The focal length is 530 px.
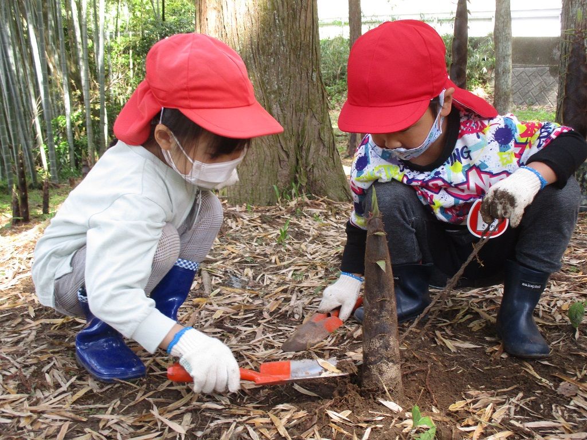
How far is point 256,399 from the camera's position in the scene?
1.68 metres

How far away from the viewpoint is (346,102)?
1.93m

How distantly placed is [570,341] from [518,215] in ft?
2.04

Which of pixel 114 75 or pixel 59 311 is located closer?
pixel 59 311

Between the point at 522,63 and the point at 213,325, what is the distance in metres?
11.4

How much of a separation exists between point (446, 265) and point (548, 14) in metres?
13.7

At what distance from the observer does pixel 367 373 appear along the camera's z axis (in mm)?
1577

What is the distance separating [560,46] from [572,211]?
2.18 m

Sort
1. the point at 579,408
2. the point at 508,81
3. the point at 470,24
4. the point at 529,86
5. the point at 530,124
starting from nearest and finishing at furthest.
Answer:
the point at 579,408, the point at 530,124, the point at 508,81, the point at 529,86, the point at 470,24

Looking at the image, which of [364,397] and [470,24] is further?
[470,24]

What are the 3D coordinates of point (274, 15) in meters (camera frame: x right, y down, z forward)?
(-0.12, -1.32, 3.39)

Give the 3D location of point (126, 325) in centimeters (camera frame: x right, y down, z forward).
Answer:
(-46, 29, 145)

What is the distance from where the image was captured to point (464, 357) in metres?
1.85

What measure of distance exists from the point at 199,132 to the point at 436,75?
0.80m

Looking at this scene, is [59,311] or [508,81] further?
[508,81]

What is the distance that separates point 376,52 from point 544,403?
4.01ft

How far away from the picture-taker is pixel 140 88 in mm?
1602

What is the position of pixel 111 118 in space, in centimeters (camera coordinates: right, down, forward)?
(-283, -157, 820)

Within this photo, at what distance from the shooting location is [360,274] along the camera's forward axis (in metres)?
2.17

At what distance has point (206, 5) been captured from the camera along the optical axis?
11.2ft

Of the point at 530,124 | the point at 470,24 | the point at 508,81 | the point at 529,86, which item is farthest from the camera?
the point at 470,24

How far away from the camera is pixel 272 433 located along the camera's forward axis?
151 centimetres

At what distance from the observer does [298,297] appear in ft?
7.86
